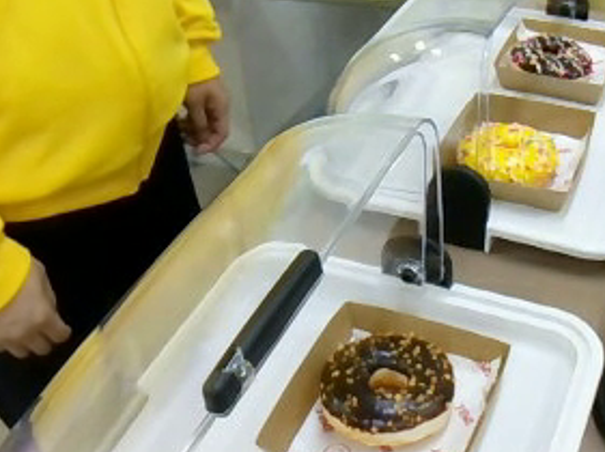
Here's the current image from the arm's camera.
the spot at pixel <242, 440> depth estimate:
0.524 m
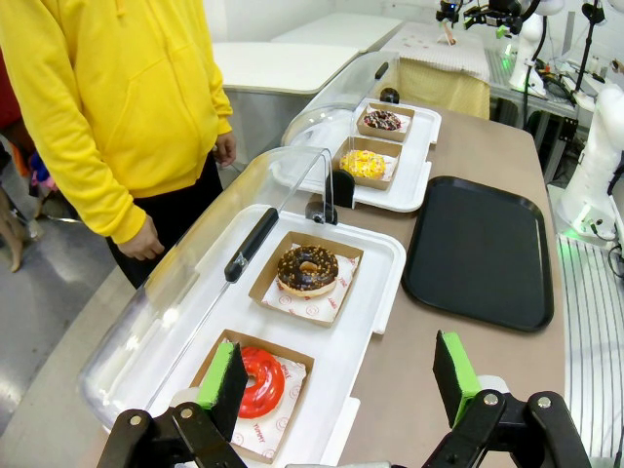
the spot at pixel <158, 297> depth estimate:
0.480 m
